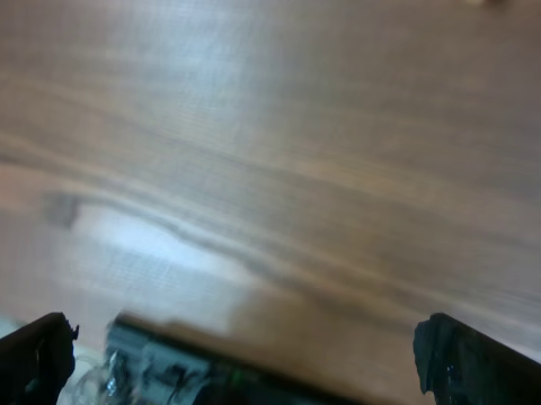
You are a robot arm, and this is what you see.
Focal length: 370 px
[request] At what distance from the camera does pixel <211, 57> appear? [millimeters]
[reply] Close to 326 mm.
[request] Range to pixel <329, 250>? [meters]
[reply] Estimated at 0.341 m.
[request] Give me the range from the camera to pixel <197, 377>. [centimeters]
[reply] Close to 36.0 cm.
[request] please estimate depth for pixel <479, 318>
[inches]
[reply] It's roughly 12.9 in from the lens.
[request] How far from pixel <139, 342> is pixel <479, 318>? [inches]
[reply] Close to 13.0 in.
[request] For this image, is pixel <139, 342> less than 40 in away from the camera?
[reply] yep
